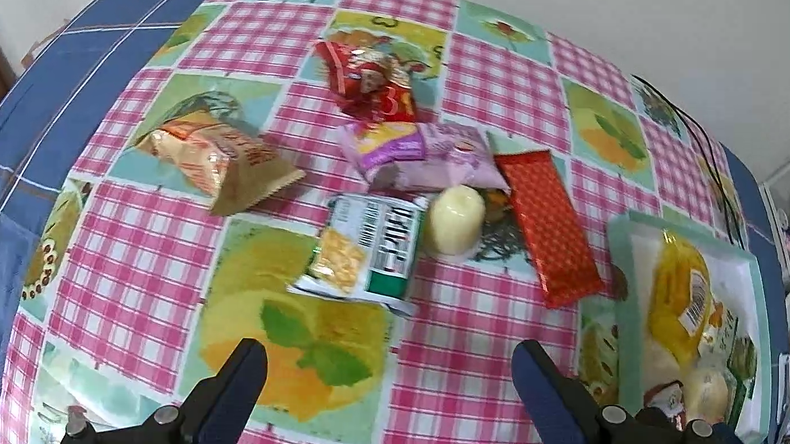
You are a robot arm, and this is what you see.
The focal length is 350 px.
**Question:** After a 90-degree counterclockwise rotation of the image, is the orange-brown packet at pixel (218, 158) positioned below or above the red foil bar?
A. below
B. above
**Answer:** A. below

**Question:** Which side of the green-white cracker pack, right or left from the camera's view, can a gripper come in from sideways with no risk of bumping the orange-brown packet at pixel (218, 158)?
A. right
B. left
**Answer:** A. right

